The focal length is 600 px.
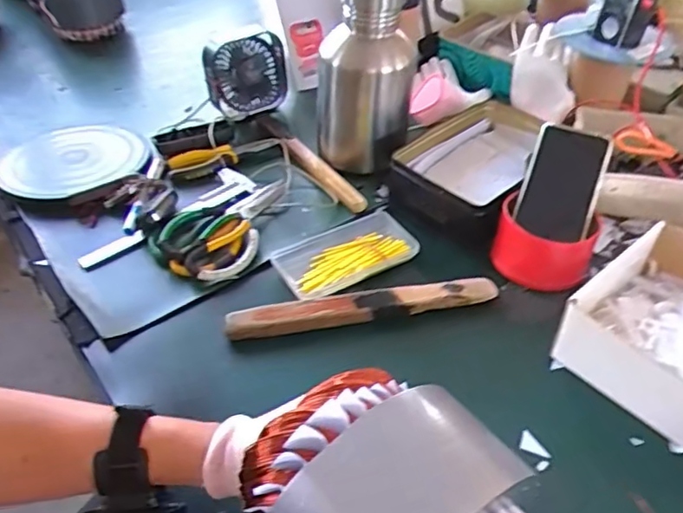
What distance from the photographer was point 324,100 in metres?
0.765

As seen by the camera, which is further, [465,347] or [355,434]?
[465,347]

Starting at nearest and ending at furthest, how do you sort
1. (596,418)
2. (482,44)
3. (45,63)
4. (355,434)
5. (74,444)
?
(355,434)
(74,444)
(596,418)
(482,44)
(45,63)

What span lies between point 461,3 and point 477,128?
34.3cm

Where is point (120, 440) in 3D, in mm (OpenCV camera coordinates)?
(-153, 127, 412)

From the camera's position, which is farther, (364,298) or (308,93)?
(308,93)

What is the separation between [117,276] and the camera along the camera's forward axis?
25.95 inches

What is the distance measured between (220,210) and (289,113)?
29.5 cm

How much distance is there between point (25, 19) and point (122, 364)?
3.209ft

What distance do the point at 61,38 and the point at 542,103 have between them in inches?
35.33

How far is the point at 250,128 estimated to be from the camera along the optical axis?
90.1 cm

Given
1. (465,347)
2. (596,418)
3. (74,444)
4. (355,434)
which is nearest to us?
(355,434)

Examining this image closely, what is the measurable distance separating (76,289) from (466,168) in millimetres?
487

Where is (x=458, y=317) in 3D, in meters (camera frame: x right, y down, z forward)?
(0.123, 0.064, 0.623)

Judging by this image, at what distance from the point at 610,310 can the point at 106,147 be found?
670mm

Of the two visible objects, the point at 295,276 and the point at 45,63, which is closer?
the point at 295,276

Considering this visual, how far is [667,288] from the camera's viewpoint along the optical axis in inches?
23.94

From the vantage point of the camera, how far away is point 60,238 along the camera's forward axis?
2.378 ft

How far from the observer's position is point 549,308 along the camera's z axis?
62.1cm

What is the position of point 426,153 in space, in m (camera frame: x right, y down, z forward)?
(0.110, -0.132, 0.768)

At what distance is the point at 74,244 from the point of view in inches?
28.07

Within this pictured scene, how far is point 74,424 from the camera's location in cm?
41.7

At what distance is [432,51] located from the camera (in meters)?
0.969
